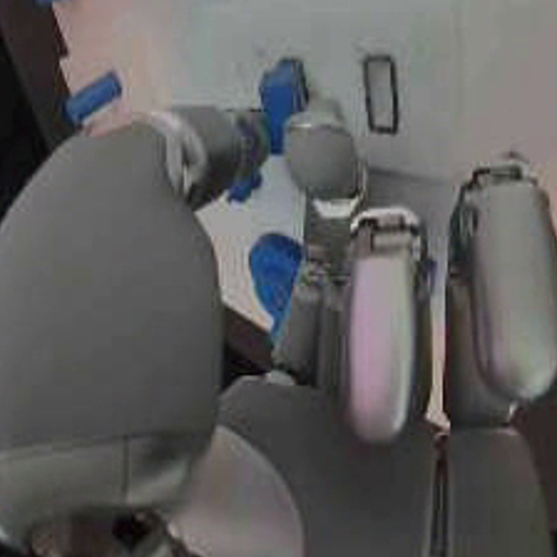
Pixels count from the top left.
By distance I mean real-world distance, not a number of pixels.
What is the distance between point 113,55 and point 289,215, measured point to point?
Answer:
15.5 cm.
Report the depth value at point 486,145.
Answer:
10.1 cm.
Of the two, point 533,26 and point 289,215, which one is farther back?
Answer:
Point 289,215.
Has point 379,83 got more than 6 cm of space between it and the camera?
Answer:
Yes.
How far is point 212,43 away from point 264,242?
Answer:
10.2 cm.
For point 264,242 and point 212,43, which is farther from the camera?
Answer:
Point 264,242.
How far off is point 379,83 from point 533,26?
Answer:
5.4 cm.
